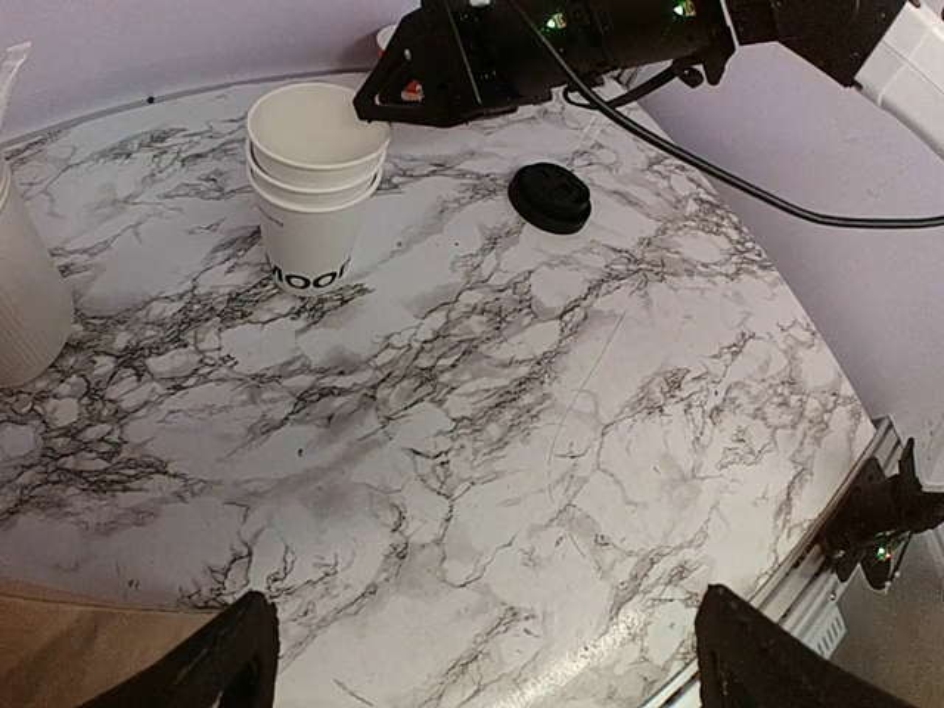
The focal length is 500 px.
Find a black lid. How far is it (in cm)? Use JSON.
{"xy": [549, 195], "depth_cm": 47.5}
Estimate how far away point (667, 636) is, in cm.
32.6
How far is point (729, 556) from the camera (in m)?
0.376
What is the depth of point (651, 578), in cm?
34.6
